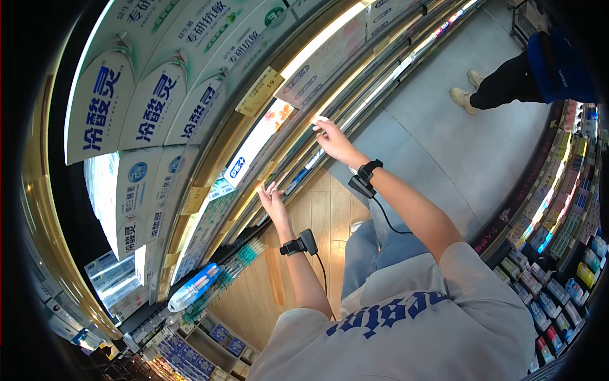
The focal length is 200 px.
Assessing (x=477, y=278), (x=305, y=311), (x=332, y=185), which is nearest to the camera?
(x=477, y=278)

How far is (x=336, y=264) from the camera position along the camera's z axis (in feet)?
5.016

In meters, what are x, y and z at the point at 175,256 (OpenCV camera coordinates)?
(-0.312, 0.134, 0.327)

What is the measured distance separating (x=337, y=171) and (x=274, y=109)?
0.983 metres

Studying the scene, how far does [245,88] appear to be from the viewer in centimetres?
18.6

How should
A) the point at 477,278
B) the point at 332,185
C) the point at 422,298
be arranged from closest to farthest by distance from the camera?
the point at 477,278 < the point at 422,298 < the point at 332,185

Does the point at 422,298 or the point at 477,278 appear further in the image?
the point at 422,298

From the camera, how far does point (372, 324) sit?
0.849ft

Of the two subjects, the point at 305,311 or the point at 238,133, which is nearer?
the point at 238,133

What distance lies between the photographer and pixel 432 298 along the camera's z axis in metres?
0.226

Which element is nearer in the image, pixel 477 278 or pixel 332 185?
pixel 477 278

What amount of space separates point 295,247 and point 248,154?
25.9 cm

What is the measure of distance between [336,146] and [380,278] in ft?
1.183

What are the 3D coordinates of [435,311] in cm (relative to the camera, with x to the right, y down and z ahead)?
(16.1, 16.0, 19.6)

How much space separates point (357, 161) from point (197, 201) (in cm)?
33.8

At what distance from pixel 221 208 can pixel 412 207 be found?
0.436 metres

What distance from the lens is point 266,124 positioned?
0.387 metres

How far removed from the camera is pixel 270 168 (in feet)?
1.640

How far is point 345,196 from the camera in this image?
1.383 m

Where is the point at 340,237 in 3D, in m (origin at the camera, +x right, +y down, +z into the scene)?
(0.171, 0.324, 1.463)

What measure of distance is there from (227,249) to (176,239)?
60.0cm

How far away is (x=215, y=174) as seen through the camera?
261mm

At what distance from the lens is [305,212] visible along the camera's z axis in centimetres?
147.0
